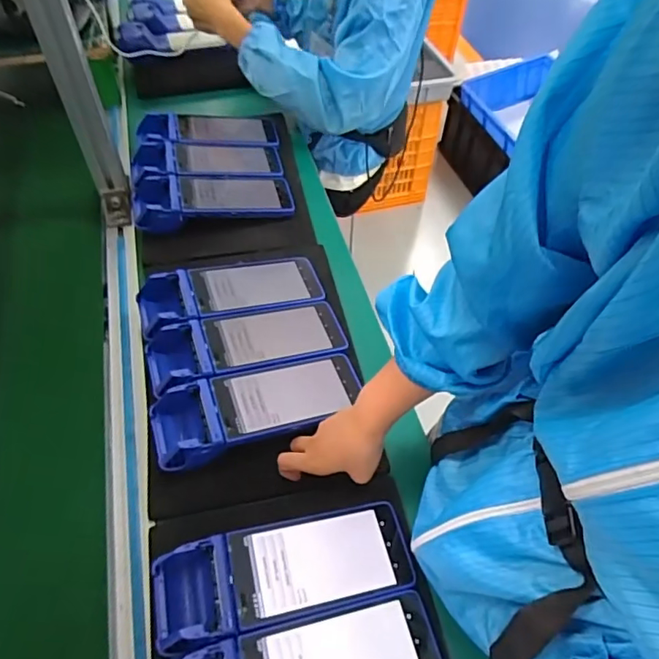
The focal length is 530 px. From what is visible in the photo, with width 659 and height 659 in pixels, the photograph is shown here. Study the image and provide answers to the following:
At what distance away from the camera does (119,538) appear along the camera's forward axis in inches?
20.41

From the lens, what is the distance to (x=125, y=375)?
2.086ft

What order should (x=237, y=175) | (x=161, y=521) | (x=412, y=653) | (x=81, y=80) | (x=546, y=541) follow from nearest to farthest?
(x=546, y=541)
(x=412, y=653)
(x=161, y=521)
(x=81, y=80)
(x=237, y=175)

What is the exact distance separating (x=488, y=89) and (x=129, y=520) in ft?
5.87

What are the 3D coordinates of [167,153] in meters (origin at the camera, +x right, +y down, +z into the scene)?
(-0.245, -0.266, 0.802)

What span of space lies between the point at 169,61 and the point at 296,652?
3.111ft

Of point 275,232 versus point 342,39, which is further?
point 342,39

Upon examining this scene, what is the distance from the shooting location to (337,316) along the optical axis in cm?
66.4

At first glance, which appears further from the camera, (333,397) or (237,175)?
(237,175)

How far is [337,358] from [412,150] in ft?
4.26

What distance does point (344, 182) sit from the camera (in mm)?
1151

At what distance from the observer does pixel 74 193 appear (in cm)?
94.1

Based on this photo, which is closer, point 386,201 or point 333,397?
point 333,397

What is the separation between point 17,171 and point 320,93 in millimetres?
573

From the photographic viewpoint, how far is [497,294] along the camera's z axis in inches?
13.29

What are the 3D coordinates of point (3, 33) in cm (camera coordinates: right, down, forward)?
(-55.0, -49.8, 89.2)

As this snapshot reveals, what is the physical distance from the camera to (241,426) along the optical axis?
0.54m

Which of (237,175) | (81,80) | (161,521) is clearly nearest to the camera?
(161,521)

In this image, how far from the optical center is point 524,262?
1.027ft

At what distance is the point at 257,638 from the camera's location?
0.42m

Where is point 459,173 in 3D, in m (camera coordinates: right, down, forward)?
(0.491, -0.587, 1.992)

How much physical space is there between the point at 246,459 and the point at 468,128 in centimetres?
165.2

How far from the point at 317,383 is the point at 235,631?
0.25 metres
